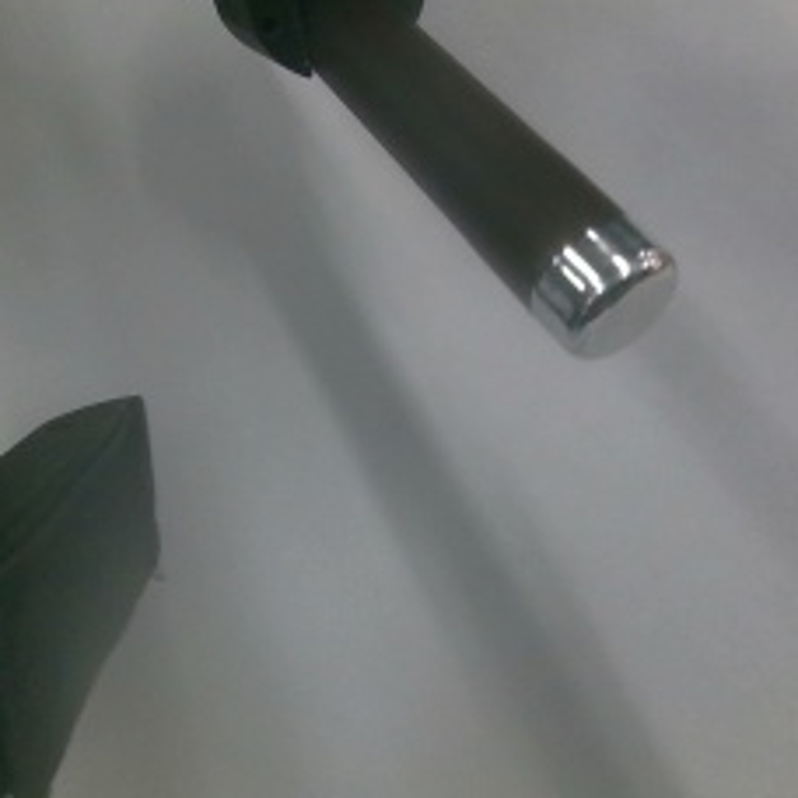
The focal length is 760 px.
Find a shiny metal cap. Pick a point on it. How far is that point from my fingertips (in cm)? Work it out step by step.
Where the fingertips would meet: pixel (479, 421), depth ≈ 11.2 cm
Shiny metal cap: pixel (603, 292), depth ≈ 9.7 cm
Ahead = object depth - fingertip depth = 9.7 - 11.2 = -1.5 cm
Right of the fingertips ≈ 1.5 cm
Down from the fingertips ≈ -1.7 cm
Total distance = √(ahead² + right² + down²) = √((-1.5)² + 1.5² + (-1.7)²) = 2.7 cm
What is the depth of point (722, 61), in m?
0.248
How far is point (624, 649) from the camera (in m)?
0.163
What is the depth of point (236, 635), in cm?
16.7
